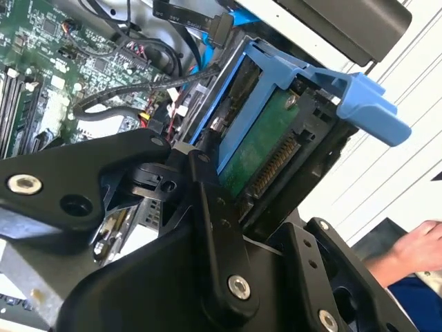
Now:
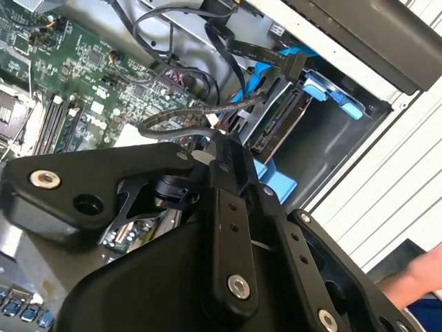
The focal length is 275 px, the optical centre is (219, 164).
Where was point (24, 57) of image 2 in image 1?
out of view
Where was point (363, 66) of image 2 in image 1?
[310, 32]
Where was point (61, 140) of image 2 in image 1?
[21, 116]
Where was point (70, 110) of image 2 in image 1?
[27, 84]
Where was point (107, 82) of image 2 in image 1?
[64, 54]
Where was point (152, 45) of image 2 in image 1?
[112, 13]
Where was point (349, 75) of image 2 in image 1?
[296, 43]
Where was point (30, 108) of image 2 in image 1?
out of view
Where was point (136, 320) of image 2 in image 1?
on the gripper
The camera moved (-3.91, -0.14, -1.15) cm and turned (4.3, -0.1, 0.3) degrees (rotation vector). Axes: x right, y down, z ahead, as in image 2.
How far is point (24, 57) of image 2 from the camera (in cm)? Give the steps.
In image 1: out of view, so can't triangulate
Estimated depth ≈ 31.3 cm
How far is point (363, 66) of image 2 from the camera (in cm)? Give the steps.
In image 1: (310, 32)
Lens distortion: small
Without the rotation = (310, 32) rotated by (-4.3, 0.1, -0.3) degrees = (307, 56)
Parallax in x = 307 - 363 = -56 px
Pixels from centre = 307 - 219 = 88 px
Depth = (focal length · move right - pixels from centre · move ahead) / parallax = (275 · (-3.91) - 88 · (-1.15)) / (-56) = (-1075.25 - (-101.2)) / (-56) = -974.05 / (-56) = 17.4 cm
